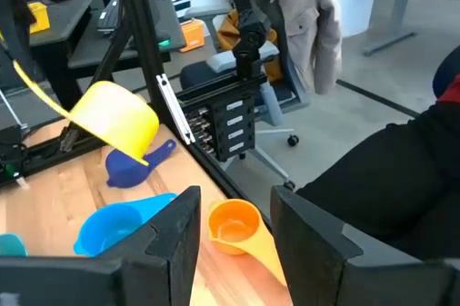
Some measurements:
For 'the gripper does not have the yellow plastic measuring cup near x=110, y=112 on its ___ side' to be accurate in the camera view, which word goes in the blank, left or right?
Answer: Right.
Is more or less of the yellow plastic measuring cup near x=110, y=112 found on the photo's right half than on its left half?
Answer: Less.
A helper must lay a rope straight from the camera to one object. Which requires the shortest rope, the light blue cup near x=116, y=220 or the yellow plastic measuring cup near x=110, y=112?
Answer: The yellow plastic measuring cup.
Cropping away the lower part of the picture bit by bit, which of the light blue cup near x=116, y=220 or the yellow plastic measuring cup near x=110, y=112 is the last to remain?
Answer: The yellow plastic measuring cup.
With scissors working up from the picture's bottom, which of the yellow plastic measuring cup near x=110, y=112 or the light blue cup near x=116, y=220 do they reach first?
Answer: The light blue cup.
